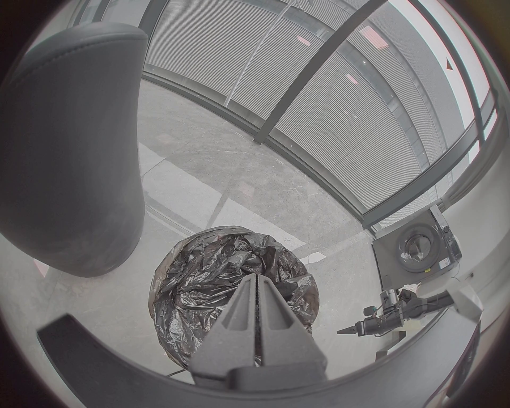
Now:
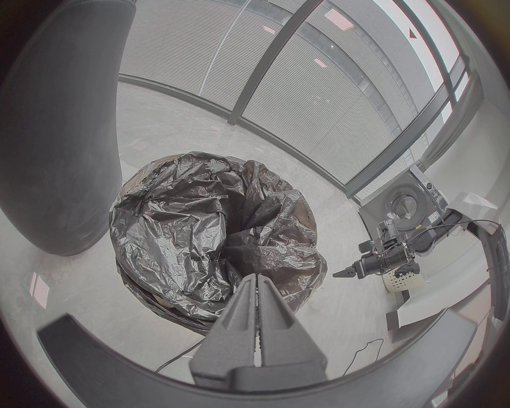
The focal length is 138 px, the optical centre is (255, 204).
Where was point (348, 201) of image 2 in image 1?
[363, 231]
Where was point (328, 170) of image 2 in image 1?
[348, 198]
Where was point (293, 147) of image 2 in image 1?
[316, 171]
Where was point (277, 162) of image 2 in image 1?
[298, 189]
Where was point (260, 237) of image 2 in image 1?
hidden
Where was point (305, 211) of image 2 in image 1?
[313, 292]
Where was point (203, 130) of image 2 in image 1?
[229, 149]
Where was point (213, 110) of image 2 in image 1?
[241, 125]
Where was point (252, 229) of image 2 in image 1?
hidden
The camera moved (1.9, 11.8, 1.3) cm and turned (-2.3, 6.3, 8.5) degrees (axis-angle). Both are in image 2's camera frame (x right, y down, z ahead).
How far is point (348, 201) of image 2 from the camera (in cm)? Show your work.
Same point in image 1: (363, 231)
Lens distortion: too large to triangulate
Depth ≈ 137.8 cm
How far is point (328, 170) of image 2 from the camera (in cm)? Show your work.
Same point in image 1: (348, 198)
Lens distortion: too large to triangulate
Depth ≈ 138.2 cm
